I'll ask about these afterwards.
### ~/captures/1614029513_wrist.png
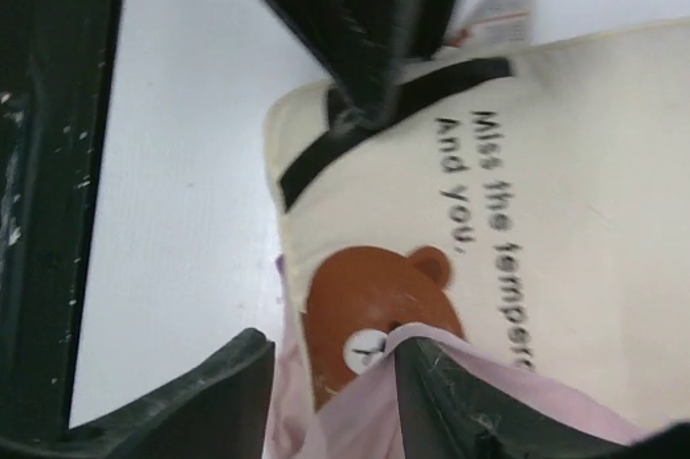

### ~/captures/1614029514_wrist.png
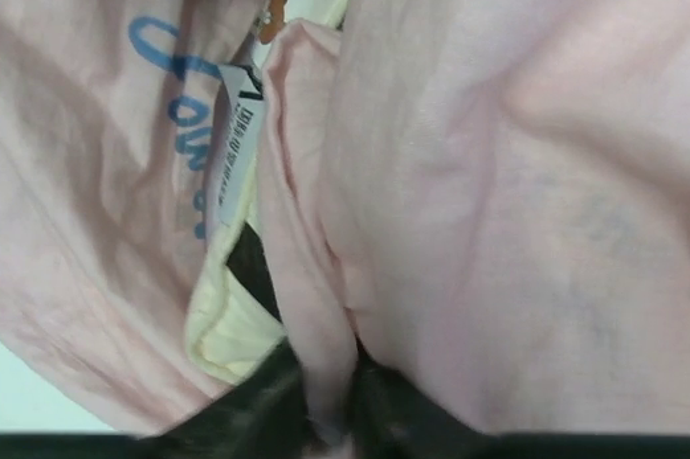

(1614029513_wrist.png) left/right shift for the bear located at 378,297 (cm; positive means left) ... -2.1
